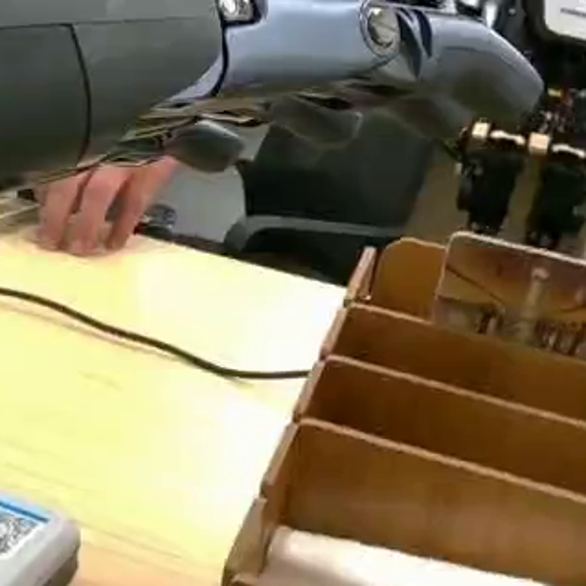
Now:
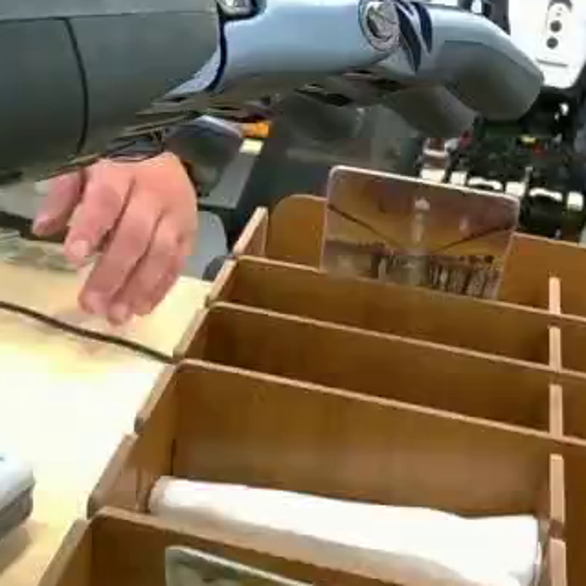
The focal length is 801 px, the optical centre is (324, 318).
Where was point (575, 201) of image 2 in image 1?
out of view
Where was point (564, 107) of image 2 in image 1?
out of view
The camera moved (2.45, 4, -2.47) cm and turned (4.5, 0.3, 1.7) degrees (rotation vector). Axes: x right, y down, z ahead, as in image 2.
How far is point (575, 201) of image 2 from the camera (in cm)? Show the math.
Match in image 1: out of view, so can't triangulate
Depth ~ 216.6 cm
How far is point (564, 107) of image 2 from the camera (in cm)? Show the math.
Match in image 1: out of view, so can't triangulate
Depth ~ 198.2 cm
